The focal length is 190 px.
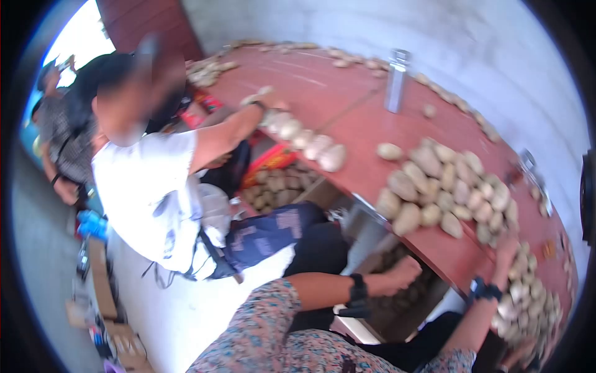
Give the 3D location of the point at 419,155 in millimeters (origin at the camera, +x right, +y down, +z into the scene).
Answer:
(295, -110, 421)

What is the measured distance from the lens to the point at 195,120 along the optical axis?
45.01 inches

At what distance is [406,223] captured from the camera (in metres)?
0.396

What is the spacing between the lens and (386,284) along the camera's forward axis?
1.082ft

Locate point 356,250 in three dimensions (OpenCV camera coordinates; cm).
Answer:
(22.7, 23.1, 80.3)

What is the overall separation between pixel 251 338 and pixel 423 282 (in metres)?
0.704

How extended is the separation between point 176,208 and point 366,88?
2.762ft

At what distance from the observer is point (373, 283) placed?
0.328m

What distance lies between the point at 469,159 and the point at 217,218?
29.21 inches

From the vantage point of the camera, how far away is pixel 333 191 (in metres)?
0.719

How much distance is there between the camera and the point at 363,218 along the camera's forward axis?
86.5 centimetres

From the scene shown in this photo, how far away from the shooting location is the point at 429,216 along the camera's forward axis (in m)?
0.398

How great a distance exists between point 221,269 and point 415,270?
54.6 cm

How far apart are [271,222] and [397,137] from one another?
468 millimetres

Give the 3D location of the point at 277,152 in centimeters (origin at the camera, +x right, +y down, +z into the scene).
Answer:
(-12.3, -20.3, 82.6)

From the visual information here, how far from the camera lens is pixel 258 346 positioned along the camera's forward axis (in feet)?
0.585

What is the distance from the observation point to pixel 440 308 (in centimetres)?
40.4

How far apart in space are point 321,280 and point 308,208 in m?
0.195
